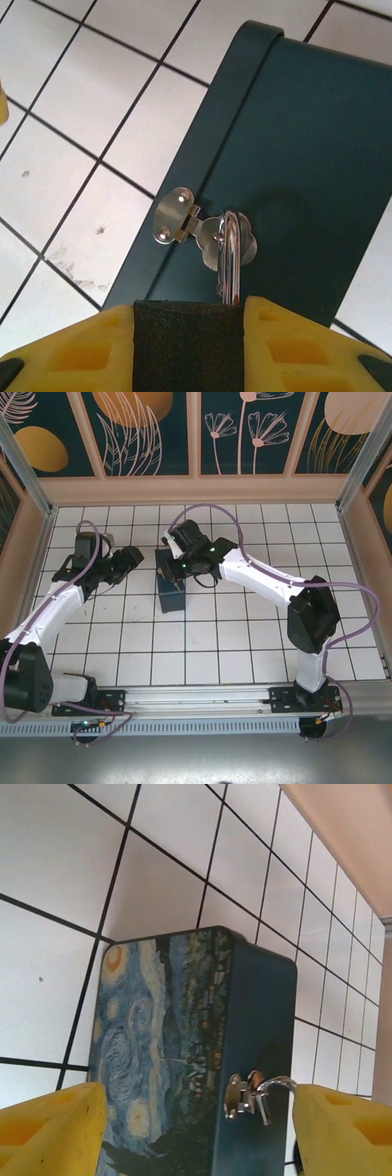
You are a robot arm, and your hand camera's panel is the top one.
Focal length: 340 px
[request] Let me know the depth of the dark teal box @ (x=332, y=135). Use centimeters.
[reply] 12
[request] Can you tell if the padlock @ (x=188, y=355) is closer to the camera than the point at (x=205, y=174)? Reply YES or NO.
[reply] YES
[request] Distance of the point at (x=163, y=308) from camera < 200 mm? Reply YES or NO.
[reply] YES
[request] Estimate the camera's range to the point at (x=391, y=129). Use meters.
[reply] 0.12
